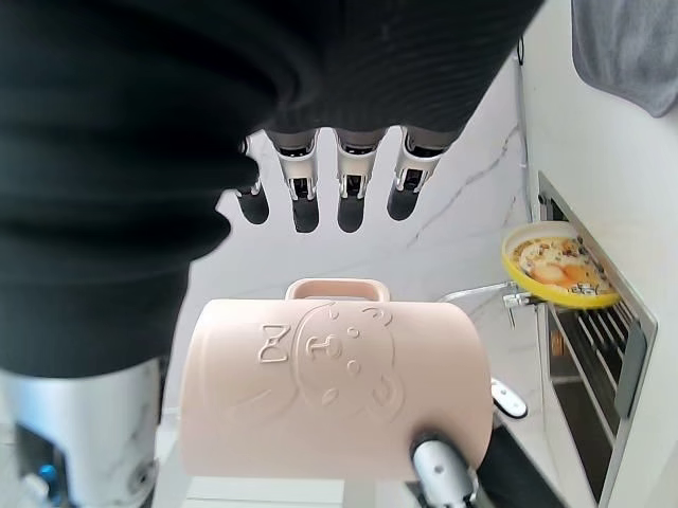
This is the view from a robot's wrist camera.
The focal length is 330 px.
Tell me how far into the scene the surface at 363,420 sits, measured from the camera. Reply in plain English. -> Around 12.9 centimetres.
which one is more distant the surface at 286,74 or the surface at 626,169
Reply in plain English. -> The farther one is the surface at 626,169.
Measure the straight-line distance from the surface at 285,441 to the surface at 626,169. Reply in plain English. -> That's roughly 38.8 centimetres.
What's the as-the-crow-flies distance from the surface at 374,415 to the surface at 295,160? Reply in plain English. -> Around 10.2 centimetres.
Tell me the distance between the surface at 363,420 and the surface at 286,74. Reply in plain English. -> My estimate is 11.8 centimetres.
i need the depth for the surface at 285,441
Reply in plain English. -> 13.0 centimetres from the camera.
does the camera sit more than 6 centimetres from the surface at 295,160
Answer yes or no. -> yes
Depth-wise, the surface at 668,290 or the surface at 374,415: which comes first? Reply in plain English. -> The surface at 374,415, by the look of it.
